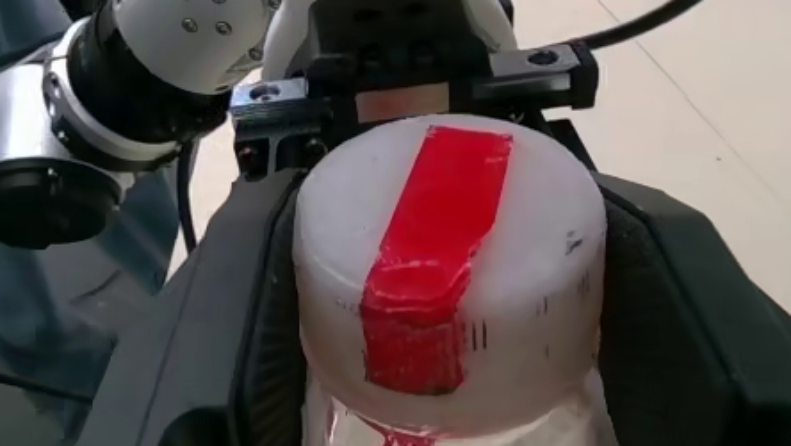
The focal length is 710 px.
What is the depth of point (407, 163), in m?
0.086
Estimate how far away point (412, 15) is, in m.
0.145
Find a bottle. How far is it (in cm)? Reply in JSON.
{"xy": [451, 232], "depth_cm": 7.6}
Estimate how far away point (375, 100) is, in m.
0.141
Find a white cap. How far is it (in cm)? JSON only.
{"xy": [526, 322], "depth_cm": 7.2}
